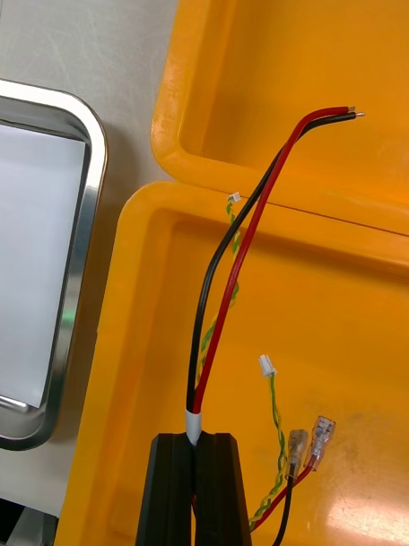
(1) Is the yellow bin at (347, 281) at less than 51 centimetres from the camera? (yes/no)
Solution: Yes
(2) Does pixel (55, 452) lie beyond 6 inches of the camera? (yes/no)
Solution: Yes
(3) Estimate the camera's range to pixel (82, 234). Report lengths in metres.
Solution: I'd estimate 0.232 metres.
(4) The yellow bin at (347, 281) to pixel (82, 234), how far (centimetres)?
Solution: Around 18.4 centimetres.
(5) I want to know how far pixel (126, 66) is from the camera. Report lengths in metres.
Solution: The camera is 0.246 metres from pixel (126, 66).
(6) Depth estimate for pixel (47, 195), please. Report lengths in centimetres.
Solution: I'd estimate 25.9 centimetres.
